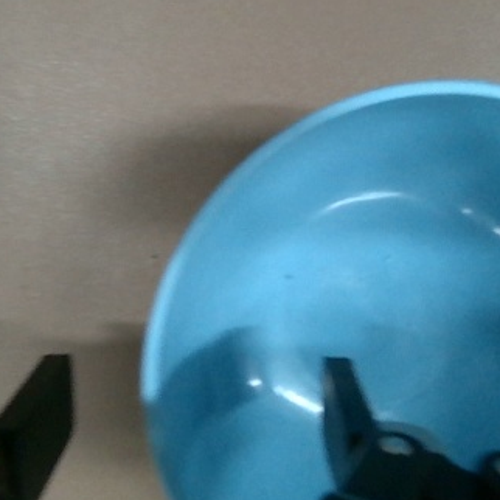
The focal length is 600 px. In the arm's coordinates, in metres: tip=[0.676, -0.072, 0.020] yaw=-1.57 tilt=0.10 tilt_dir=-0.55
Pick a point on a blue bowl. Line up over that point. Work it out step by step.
Blue bowl: at (461, 238)
Where the gripper would land: (195, 406)
Gap right in the image: about 0.080 m
Gap up in the image: about 0.043 m
Image right, in the arm's axes = (cos(yaw), sin(yaw)) = (cos(-1.57), sin(-1.57)) = (0.001, -1.000)
Image up, in the arm's axes = (-sin(yaw), cos(yaw)) = (1.000, 0.001)
Move = gap right * image right + gap up * image up = 0.080 * (0.001, -1.000) + 0.043 * (1.000, 0.001) = (0.043, -0.080) m
New position = tip + move = (0.676, -0.072) + (0.043, -0.080) = (0.719, -0.152) m
Length of the move = sqrt(0.043^2 + (-0.080)^2) = 0.091 m
Lined up to begin with (within 0.02 m)? 0.091 >= 0.02, so no
